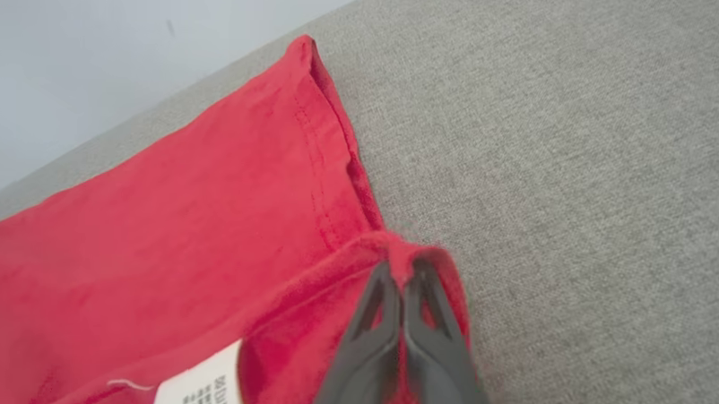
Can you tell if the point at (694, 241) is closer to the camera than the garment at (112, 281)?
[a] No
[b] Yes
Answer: [b] Yes
